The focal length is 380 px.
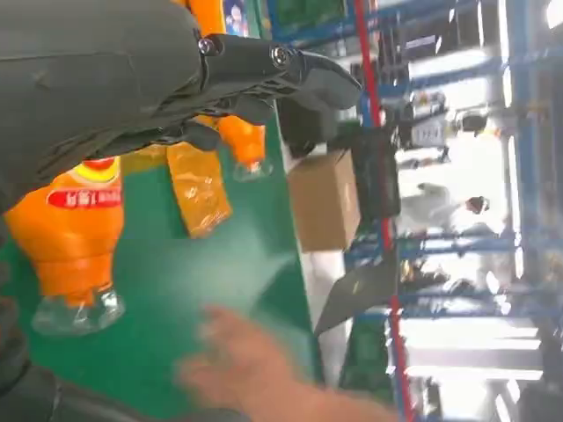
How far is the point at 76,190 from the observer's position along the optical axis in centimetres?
25.4

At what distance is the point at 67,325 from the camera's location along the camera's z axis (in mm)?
261

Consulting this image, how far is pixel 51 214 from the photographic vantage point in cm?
24.4

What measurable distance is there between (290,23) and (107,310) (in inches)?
112.74

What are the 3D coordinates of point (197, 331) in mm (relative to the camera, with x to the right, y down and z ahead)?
(-112, 159, 498)

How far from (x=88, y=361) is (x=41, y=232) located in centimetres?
14.5

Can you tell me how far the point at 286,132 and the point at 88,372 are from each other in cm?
75.1

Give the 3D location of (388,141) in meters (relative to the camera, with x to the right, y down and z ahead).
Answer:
(0.551, -0.358, 1.998)

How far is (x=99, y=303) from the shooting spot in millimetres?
274

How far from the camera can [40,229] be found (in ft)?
0.794

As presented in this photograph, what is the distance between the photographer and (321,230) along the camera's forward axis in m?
0.958

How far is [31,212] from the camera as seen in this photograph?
239 millimetres

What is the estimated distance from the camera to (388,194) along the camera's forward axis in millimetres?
1985

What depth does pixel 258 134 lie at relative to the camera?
1.943 ft

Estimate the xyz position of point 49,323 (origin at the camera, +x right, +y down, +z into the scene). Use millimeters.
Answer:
(-162, 79, 257)
